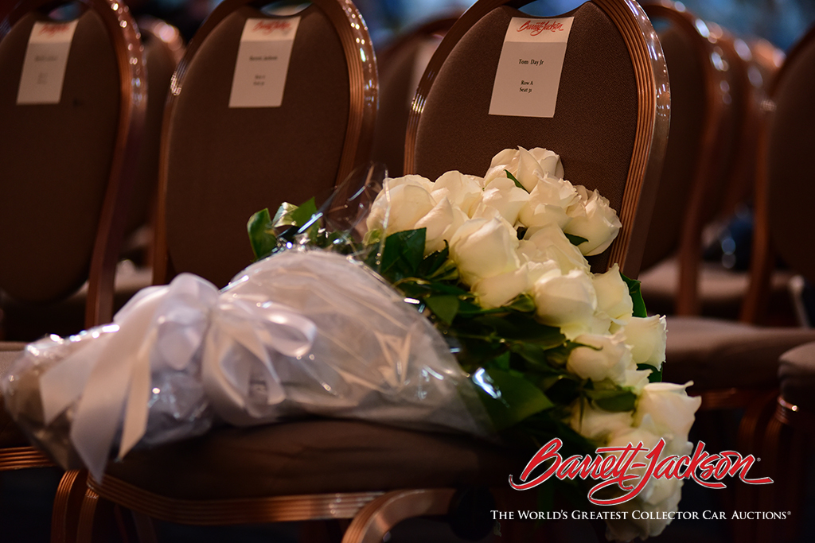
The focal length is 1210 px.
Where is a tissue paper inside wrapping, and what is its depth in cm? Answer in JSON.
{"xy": [360, 346], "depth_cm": 125.2}
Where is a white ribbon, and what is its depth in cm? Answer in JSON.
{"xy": [172, 347], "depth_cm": 118.5}
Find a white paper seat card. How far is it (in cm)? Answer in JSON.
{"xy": [531, 67], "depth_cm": 163.9}
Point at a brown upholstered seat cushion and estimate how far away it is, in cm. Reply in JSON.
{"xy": [315, 462], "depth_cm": 124.5}
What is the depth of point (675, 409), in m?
1.26
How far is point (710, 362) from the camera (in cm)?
195.6
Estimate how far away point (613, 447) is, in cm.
124.9
